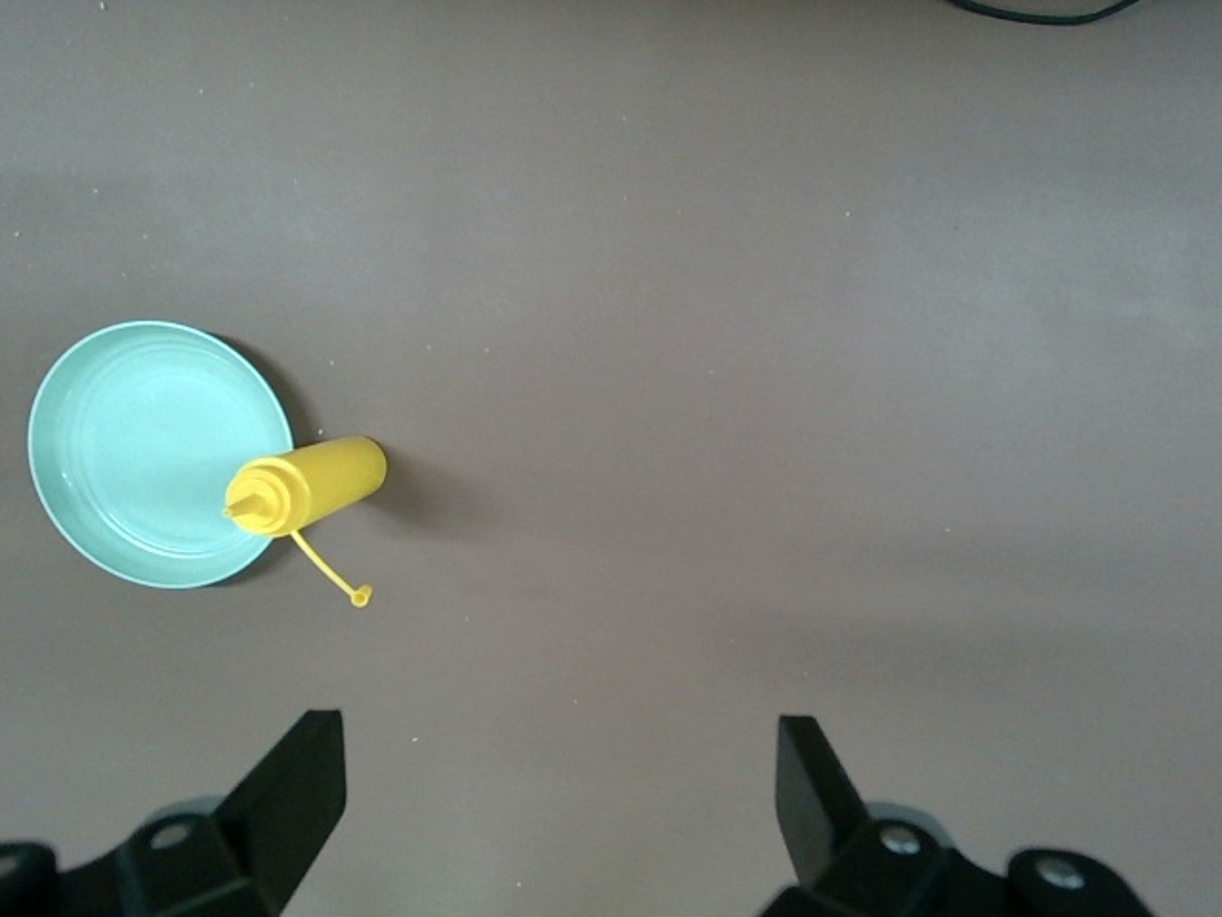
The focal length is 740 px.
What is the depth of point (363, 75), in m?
0.515
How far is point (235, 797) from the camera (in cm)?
11.6
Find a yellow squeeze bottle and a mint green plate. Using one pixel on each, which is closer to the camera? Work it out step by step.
Yellow squeeze bottle: pixel (277, 495), depth ~ 40.0 cm
Mint green plate: pixel (149, 411), depth ~ 55.2 cm
Comparison: 40.0 < 55.2
Closer to the camera: yellow squeeze bottle
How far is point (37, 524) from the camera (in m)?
0.575
